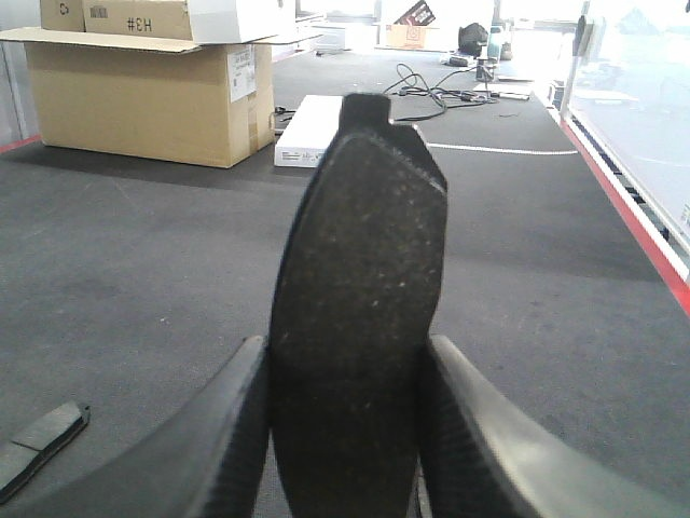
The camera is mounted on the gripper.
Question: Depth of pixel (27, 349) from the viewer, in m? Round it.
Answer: 0.57

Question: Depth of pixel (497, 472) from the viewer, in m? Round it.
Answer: 0.07

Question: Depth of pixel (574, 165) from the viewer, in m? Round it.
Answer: 1.22

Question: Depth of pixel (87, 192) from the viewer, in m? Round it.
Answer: 0.98

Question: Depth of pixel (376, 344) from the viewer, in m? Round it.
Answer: 0.11

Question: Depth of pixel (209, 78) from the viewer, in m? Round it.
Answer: 1.05

